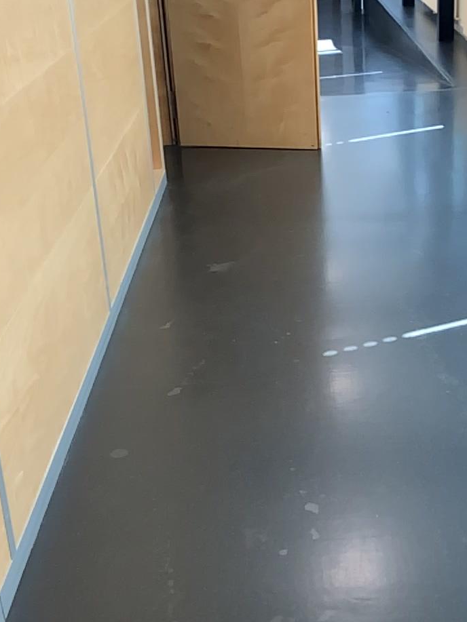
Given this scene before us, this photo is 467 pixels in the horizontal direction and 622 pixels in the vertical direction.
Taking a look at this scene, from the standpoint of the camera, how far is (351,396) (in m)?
3.45

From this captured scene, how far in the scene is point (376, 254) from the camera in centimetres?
472

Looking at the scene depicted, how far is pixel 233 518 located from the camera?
9.32 ft

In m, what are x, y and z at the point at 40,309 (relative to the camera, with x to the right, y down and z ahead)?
(-0.53, 0.00, 3.02)

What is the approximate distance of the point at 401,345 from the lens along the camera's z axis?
380 cm

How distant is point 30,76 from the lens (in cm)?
302

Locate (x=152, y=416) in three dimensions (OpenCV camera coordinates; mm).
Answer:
(-254, 333, 3415)

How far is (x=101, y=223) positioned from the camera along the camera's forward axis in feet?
13.2

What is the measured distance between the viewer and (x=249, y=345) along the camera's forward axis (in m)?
3.90

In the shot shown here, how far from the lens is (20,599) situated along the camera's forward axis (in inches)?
101

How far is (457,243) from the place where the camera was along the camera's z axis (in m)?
4.77

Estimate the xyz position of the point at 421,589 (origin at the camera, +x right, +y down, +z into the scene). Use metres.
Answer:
(0.44, 0.65, 2.49)
